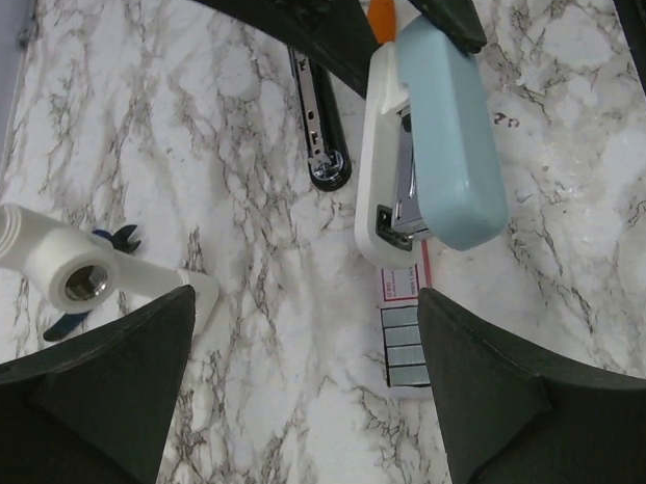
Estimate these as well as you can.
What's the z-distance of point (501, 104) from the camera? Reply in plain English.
The range from the camera to point (501, 104) is 317 millimetres.
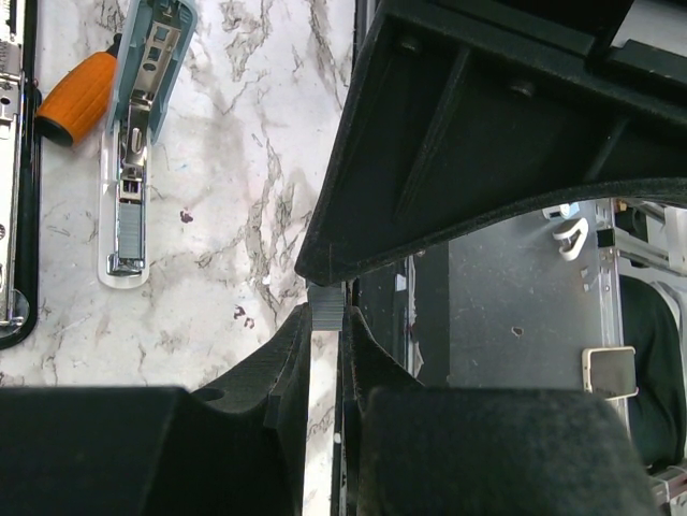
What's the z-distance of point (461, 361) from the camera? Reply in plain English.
The range from the camera to point (461, 361) is 460 millimetres.
